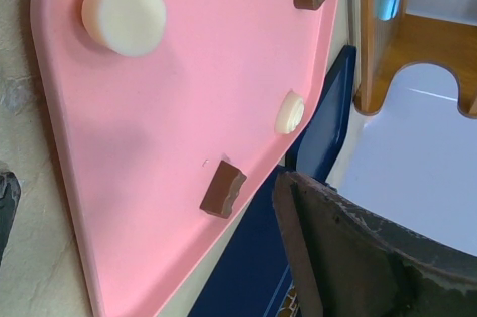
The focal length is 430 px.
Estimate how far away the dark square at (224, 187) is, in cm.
29.5
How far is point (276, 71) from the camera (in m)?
0.334
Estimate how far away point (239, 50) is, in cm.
26.8
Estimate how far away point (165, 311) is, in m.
0.297
